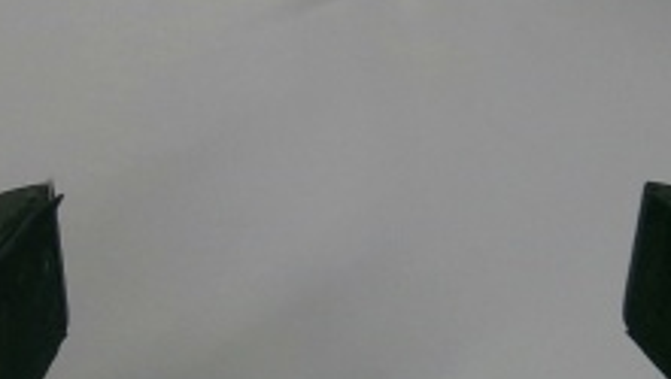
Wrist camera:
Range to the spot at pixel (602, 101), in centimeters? around 27.0 centimeters
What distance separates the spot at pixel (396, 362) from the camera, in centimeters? around 18.9 centimeters
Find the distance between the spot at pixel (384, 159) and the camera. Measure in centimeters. around 23.6 centimeters
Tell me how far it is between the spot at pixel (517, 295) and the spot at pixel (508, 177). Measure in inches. around 1.9 inches
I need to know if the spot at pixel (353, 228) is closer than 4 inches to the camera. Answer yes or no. no
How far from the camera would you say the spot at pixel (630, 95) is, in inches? around 10.8 inches
